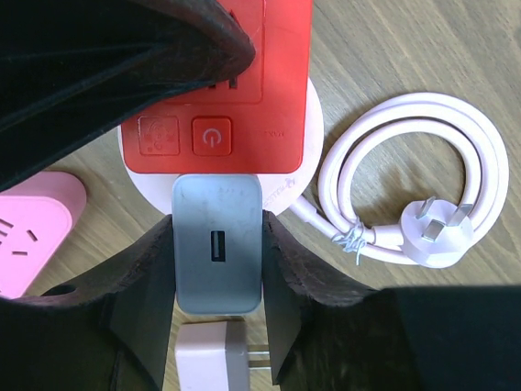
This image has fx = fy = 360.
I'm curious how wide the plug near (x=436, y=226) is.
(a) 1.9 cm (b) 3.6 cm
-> b
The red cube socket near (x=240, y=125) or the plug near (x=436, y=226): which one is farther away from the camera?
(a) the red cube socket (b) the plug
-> b
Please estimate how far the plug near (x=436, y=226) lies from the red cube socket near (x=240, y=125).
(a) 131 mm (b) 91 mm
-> a
